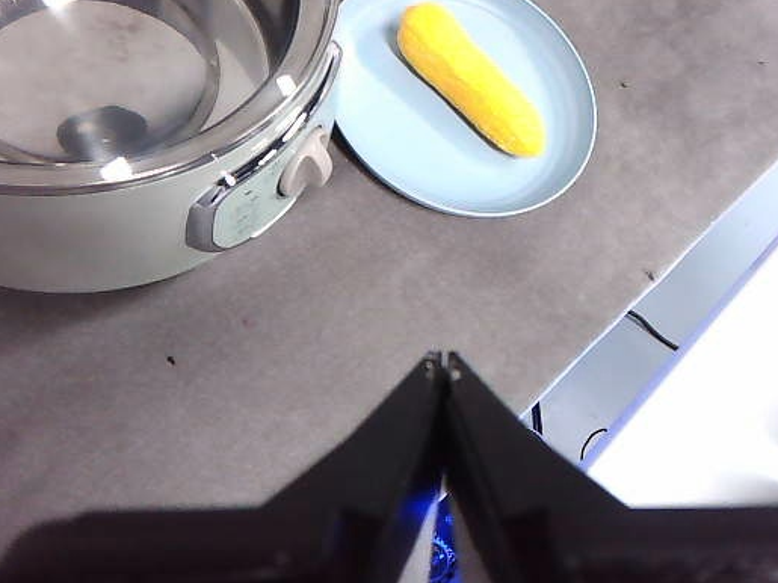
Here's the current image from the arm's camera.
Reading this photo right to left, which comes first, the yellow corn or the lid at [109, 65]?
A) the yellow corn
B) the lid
A

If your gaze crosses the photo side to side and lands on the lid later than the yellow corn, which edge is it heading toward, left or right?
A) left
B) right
A

